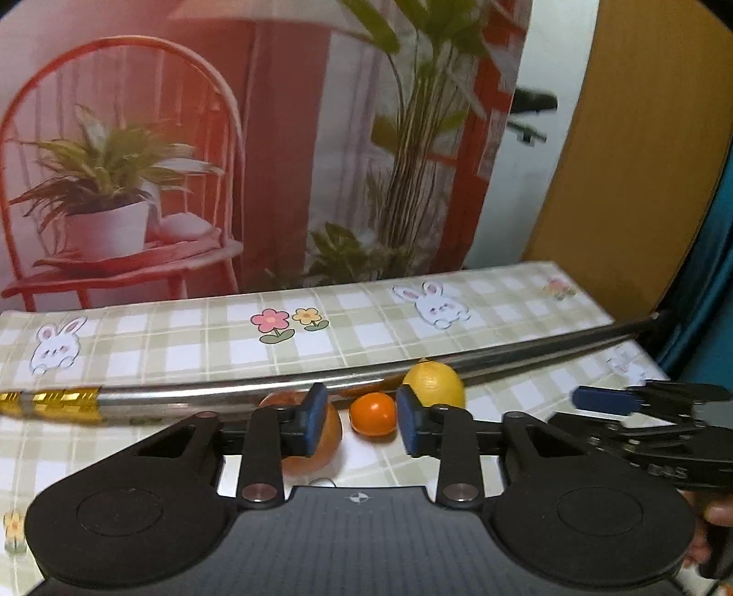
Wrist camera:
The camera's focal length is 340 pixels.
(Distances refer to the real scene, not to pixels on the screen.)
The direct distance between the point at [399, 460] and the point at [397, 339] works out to 5.3 in.
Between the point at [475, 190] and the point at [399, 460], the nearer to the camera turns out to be the point at [399, 460].
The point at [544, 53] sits 28.5 in from the camera.
